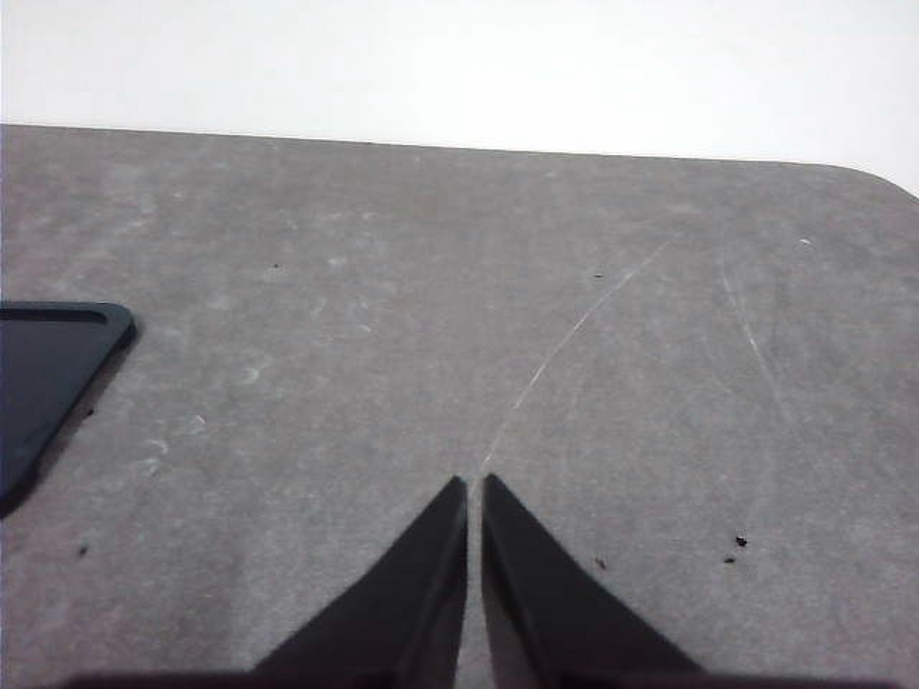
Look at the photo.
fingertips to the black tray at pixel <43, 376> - 29.0 cm
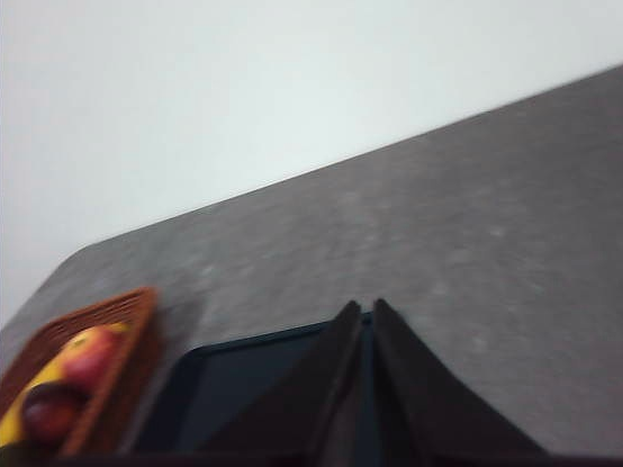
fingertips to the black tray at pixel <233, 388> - 42.5 cm
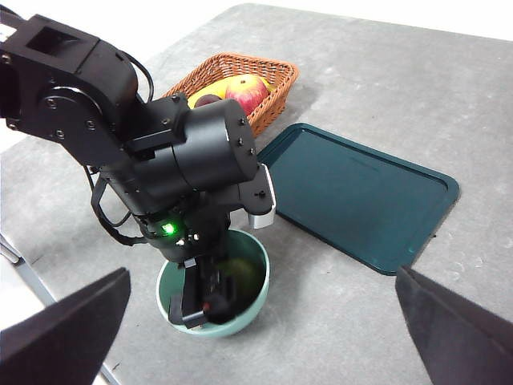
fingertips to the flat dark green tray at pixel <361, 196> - 36.9 cm
